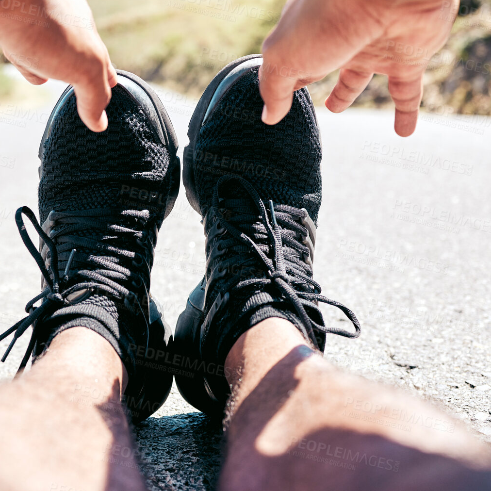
the black sneaker at pixel column 248, row 226 estimated length ... 0.280 meters
the black sneaker at pixel column 248, row 226 range from camera ... 0.521 meters
